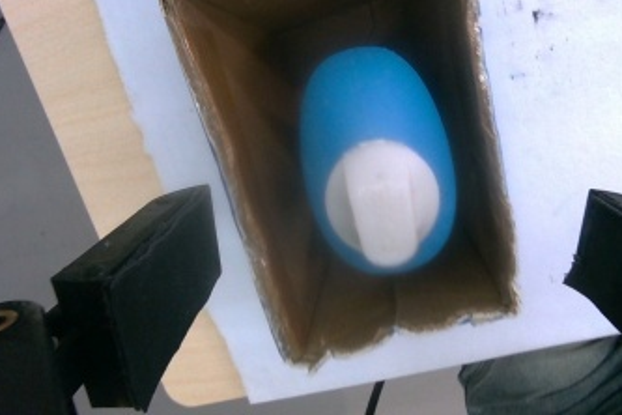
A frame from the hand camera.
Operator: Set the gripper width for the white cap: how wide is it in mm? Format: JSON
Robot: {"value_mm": 32}
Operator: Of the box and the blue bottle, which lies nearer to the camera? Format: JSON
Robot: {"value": "blue bottle"}
